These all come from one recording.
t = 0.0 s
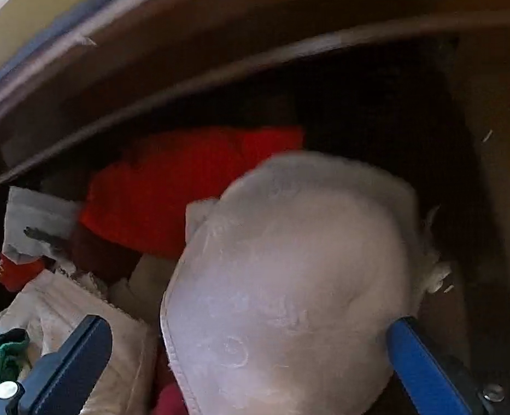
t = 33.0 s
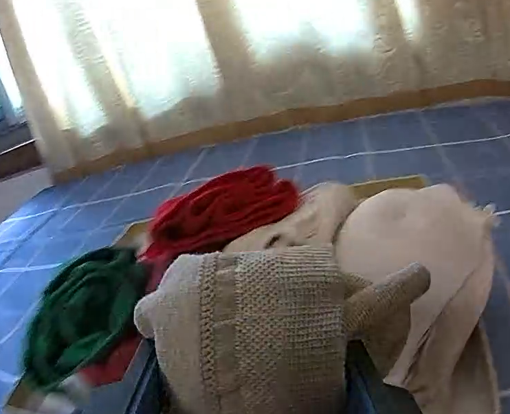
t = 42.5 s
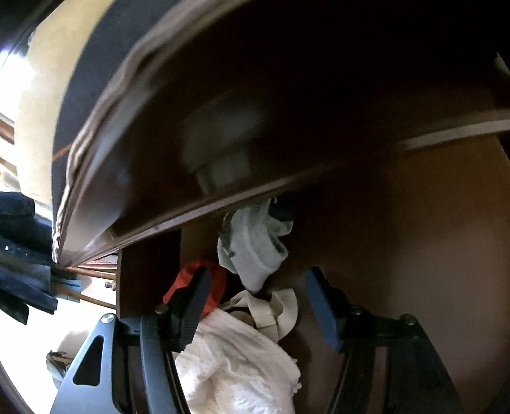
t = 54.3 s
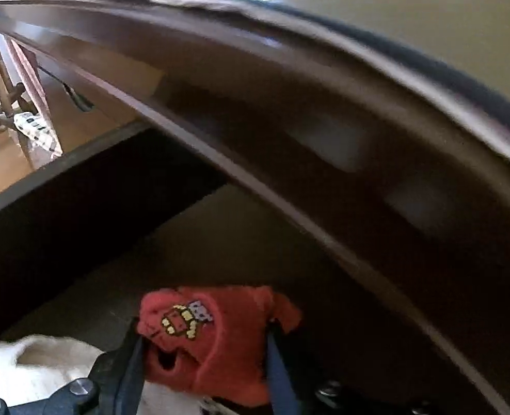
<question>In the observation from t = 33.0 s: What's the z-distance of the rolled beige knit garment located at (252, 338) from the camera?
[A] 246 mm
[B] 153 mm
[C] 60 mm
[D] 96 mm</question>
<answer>D</answer>
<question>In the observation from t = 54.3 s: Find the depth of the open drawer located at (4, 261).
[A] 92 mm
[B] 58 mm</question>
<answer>A</answer>
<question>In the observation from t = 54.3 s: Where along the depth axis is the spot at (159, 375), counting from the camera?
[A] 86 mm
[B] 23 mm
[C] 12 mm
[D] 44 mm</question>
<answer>A</answer>
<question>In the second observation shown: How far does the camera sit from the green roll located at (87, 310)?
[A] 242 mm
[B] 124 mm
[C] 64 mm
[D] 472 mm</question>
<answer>A</answer>
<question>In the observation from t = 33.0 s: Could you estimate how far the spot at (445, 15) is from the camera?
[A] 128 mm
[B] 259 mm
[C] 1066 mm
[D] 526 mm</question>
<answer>D</answer>
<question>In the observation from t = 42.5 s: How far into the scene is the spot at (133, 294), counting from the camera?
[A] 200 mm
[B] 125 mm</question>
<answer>B</answer>
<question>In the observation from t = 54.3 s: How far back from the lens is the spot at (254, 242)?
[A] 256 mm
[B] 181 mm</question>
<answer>B</answer>
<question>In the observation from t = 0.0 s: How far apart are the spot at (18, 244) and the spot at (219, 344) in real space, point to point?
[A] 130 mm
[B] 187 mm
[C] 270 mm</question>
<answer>B</answer>
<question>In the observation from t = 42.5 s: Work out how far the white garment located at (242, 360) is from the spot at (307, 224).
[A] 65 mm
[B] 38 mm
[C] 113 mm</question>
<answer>C</answer>
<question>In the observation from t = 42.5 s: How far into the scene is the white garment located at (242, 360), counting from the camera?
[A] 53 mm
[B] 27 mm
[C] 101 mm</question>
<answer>C</answer>
